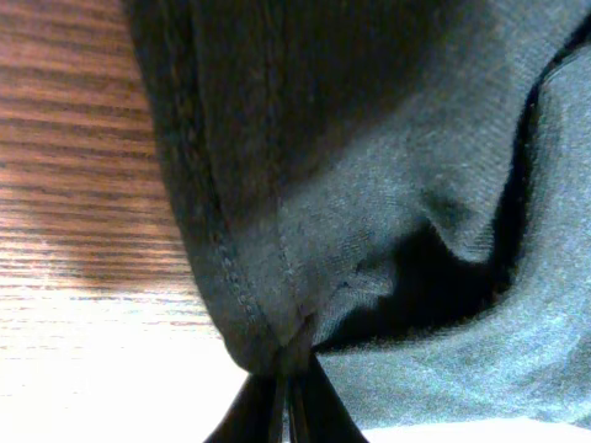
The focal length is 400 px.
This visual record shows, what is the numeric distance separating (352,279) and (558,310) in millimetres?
55

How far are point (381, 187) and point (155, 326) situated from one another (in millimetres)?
55

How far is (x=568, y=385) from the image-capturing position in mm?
126

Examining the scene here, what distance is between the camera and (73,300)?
0.253 ft

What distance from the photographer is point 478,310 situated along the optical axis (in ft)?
0.297

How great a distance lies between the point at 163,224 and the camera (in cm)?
7.0

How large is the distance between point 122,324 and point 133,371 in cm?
1.6

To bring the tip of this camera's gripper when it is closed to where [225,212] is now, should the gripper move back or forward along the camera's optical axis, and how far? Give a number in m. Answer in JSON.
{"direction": "back", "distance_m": 0.024}

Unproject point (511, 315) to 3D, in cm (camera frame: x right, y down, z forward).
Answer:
(5.1, 2.2, 9.5)

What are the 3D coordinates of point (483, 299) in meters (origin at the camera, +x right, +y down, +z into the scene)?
(0.042, 0.018, 0.090)

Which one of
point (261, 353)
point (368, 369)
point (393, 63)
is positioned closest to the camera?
point (393, 63)

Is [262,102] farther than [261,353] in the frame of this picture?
No

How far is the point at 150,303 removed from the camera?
0.264ft

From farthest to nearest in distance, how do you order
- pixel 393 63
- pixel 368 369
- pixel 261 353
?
pixel 368 369, pixel 261 353, pixel 393 63

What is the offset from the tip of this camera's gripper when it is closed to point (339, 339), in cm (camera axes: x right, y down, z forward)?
(1.3, -0.6, 0.2)

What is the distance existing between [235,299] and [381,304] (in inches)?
1.36

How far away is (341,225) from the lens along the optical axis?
7.9 cm

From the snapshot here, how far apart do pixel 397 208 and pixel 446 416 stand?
0.289 feet

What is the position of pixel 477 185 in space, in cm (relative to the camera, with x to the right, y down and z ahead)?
(3.4, -0.7, 7.4)

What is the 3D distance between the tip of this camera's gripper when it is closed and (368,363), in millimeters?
22

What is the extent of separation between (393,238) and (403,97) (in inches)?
1.21

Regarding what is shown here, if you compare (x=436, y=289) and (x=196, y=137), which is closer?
(x=196, y=137)

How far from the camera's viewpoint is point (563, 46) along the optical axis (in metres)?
0.064

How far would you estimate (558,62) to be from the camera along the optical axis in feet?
0.215

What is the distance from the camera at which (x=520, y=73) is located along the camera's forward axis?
0.212 ft

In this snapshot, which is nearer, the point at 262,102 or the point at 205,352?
the point at 262,102

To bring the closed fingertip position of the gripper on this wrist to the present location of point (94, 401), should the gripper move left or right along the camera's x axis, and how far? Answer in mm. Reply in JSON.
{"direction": "left", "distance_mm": 47}
